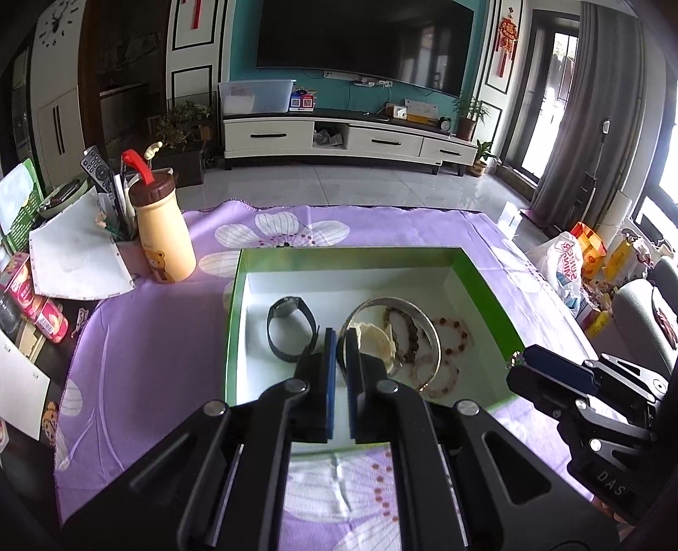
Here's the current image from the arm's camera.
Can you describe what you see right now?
I see a living room with a TV on the far wall and, in front of my gripper, a table with a purple floral cloth holding an open box of bracelets and a black wristband, with a bottle and various clutter nearby.
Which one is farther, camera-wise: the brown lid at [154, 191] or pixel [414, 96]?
Pixel [414, 96].
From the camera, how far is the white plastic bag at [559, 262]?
823 millimetres.
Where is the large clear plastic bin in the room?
On the TV cabinet, at its left end
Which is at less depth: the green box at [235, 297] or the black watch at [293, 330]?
The green box.
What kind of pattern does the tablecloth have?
It has large white flowers printed on it.
